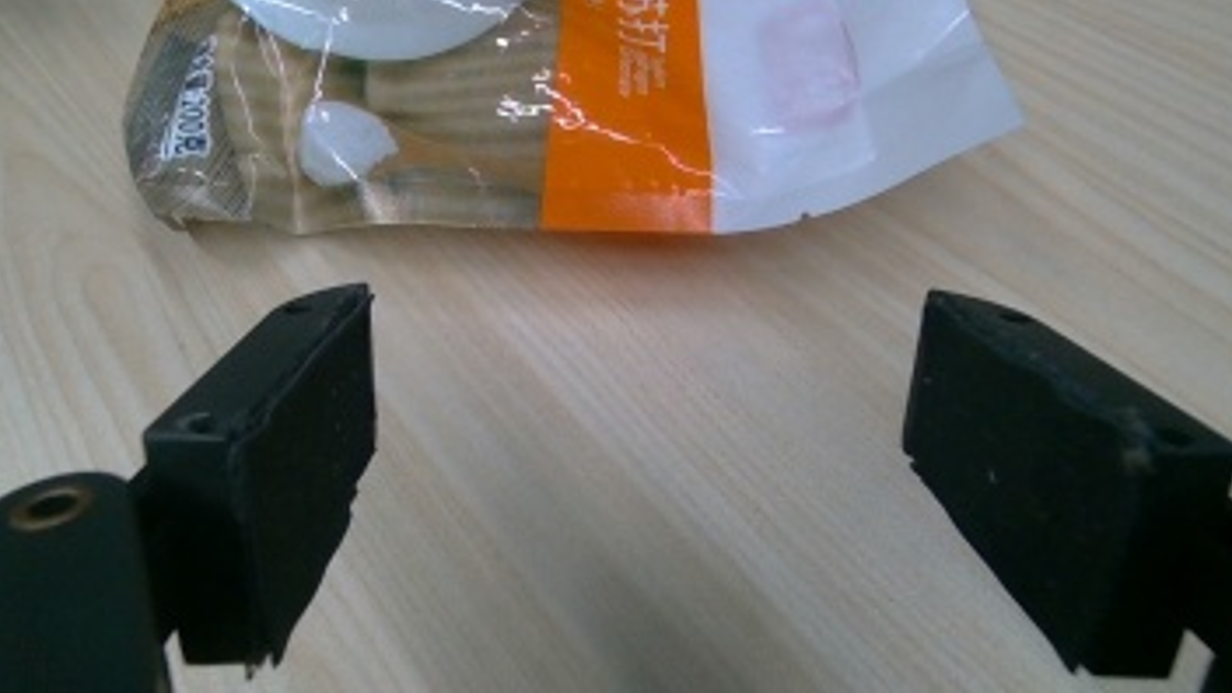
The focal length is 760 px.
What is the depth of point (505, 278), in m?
0.17
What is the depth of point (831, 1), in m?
0.19
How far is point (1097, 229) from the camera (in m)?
0.18
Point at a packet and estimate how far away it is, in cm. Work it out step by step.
Pixel: (589, 40)
Endpoints: (148, 43), (981, 43)
Apparent span = 981 - 148 = 833 px
Physical span ≈ 19.7 cm
Depth = focal length × physical span / apparent span = 760 × 19.7 / 833 = 18.0 cm
